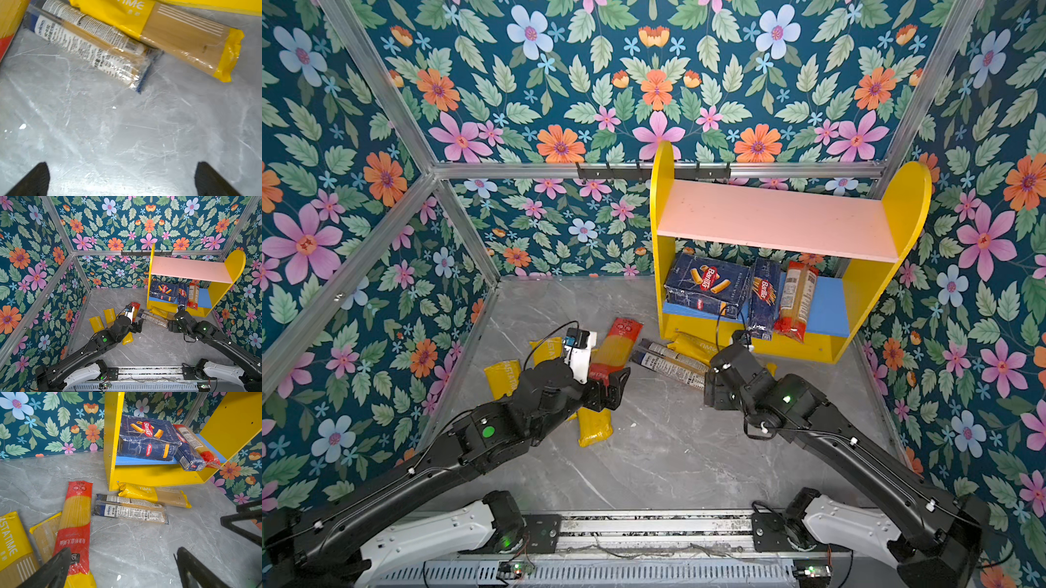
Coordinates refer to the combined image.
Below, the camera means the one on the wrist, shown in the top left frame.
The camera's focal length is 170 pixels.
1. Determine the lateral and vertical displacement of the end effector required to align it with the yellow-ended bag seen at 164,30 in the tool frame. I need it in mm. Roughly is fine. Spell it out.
Right seventy-five millimetres; up twenty-one millimetres
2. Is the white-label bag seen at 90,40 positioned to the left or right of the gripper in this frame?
Left
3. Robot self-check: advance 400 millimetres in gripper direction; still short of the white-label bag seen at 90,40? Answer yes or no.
No
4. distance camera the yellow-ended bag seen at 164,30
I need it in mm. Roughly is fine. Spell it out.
Two hundred seventy-nine millimetres
